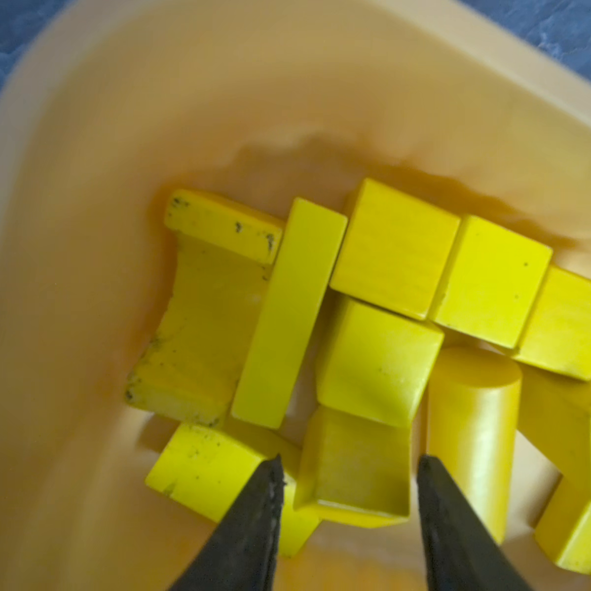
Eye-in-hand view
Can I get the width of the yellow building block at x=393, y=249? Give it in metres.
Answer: 0.029 metres
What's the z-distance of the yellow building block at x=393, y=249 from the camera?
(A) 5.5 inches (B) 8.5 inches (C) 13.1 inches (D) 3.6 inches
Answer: (D)
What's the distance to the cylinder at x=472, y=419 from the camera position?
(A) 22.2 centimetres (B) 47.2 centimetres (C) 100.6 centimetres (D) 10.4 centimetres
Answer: (D)
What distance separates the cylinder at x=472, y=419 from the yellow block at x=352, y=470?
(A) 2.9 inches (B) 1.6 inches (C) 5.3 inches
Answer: (B)
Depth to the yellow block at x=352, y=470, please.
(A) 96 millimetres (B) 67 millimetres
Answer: (A)
